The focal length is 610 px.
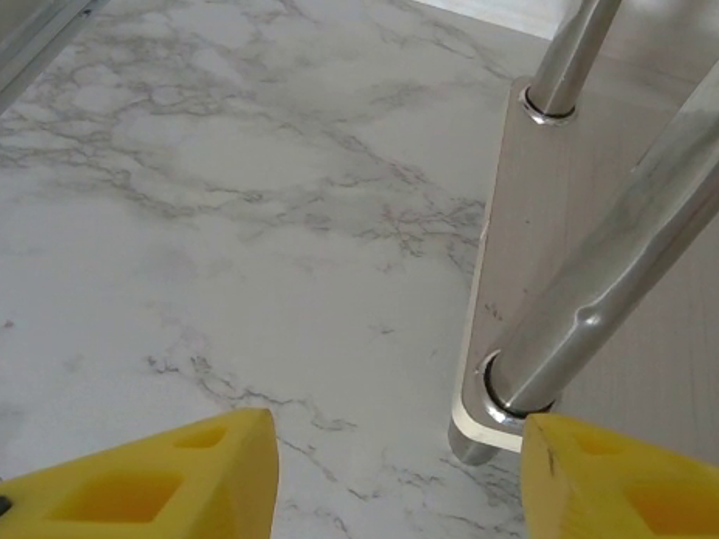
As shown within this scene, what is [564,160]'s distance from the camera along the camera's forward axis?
28.7cm

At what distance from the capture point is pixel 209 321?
0.294 metres

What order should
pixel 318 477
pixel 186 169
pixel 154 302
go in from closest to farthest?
1. pixel 318 477
2. pixel 154 302
3. pixel 186 169

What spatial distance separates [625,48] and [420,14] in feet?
0.506

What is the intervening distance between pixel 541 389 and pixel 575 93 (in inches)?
6.45

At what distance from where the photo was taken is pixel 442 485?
10.36 inches

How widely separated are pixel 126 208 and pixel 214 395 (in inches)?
4.56

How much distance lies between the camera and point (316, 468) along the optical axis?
262 mm

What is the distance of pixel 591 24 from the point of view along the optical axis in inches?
10.05

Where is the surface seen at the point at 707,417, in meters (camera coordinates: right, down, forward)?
(0.131, 0.056, 0.221)

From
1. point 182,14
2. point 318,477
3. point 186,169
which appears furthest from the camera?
point 182,14

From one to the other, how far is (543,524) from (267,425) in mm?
41

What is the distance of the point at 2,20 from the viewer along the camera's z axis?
430mm

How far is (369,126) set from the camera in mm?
376

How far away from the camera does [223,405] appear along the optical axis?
0.895 ft

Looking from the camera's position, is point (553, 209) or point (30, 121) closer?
point (553, 209)

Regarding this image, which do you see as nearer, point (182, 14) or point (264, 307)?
point (264, 307)

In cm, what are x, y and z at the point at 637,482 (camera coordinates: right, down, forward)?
(3.2, 2.5, 6.9)

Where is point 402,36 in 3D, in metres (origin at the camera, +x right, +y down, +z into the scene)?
(0.031, -0.167, 0.428)

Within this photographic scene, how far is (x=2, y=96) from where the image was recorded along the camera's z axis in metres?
0.371

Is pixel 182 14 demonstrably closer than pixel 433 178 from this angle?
No

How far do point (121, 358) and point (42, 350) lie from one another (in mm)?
34

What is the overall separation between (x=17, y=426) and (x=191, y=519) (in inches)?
9.24
